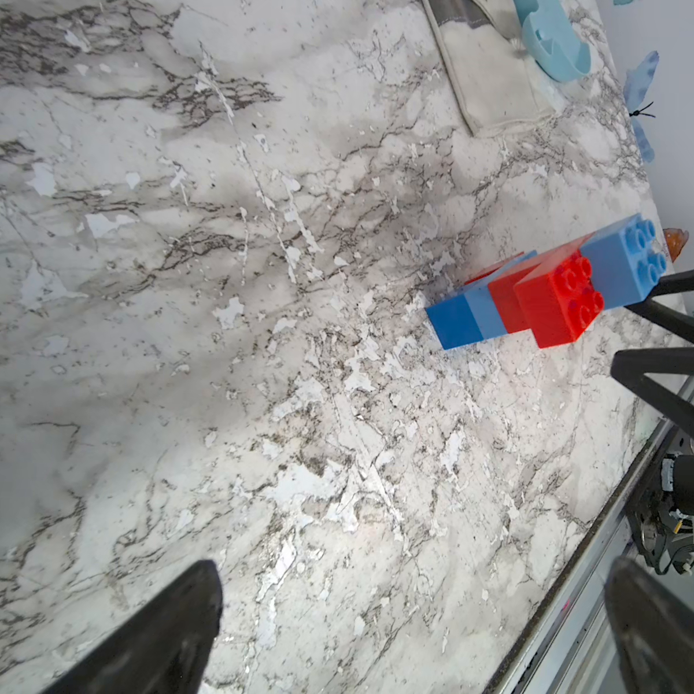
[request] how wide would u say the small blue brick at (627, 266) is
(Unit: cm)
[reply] The span of the small blue brick at (627, 266) from edge to edge is 2.9 cm.
